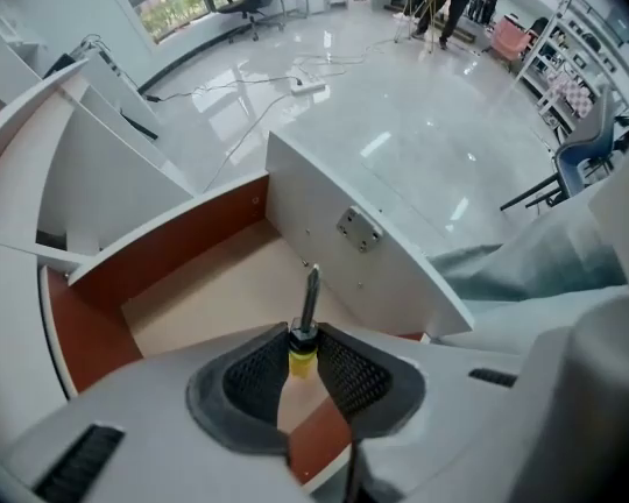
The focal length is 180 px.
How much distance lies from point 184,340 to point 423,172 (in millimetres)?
1052

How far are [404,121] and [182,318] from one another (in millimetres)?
1281

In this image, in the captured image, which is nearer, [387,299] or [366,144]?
[387,299]

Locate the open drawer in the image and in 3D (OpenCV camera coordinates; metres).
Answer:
[216,282], at (-0.144, 0.047, 0.235)

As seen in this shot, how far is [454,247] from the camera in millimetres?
695

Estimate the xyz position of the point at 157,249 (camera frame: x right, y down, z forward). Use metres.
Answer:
(-0.187, 0.001, 0.166)

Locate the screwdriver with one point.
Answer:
(310, 293)

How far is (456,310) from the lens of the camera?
13.9 cm

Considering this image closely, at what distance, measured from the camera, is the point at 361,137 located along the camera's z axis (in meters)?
0.799

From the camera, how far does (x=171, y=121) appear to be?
2.849 feet

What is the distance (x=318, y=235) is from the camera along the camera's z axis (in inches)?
8.86

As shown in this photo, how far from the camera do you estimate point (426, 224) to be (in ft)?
2.343

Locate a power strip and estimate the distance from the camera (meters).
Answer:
[305,85], 0.855 meters

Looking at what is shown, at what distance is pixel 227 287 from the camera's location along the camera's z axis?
0.238 meters

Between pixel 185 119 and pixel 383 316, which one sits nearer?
pixel 383 316

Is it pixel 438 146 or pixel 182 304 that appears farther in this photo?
pixel 438 146

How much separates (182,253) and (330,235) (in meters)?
0.204

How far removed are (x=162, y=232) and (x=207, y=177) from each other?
79.8 cm

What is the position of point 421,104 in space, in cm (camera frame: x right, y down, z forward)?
(74.2, -97.2, 86.8)

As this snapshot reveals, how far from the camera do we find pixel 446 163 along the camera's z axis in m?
0.776
